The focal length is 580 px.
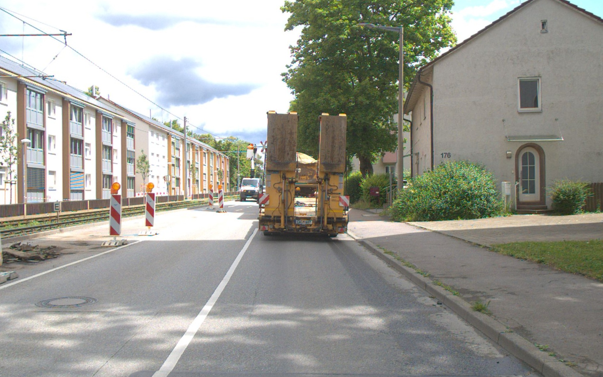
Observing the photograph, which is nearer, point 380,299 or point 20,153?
point 380,299

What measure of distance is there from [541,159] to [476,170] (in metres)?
3.34

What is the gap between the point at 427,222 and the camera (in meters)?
21.2

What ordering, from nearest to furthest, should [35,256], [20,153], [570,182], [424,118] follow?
1. [35,256]
2. [570,182]
3. [424,118]
4. [20,153]

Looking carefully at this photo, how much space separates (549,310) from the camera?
6664 millimetres

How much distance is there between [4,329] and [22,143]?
1447 inches

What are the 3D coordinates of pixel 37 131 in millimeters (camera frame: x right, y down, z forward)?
(-18830, -3894, 41094)

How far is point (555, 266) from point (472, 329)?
4208 mm

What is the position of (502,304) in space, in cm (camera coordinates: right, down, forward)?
(248, 136, 713)

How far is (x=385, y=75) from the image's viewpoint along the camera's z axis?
43341 millimetres

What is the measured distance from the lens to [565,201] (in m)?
22.4

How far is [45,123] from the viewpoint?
4207 centimetres

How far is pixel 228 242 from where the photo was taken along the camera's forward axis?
51.9ft

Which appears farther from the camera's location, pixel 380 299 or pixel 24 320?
pixel 380 299

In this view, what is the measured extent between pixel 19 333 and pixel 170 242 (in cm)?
974

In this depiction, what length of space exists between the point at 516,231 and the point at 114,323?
12881 mm

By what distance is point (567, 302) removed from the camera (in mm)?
7073

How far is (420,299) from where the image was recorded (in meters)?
8.10

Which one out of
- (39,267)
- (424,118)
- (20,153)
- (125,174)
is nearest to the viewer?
(39,267)

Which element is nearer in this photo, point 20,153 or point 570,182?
point 570,182

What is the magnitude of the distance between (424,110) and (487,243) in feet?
56.2

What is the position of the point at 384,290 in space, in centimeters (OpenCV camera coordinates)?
(126, 147, 874)

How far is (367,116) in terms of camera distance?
120 feet
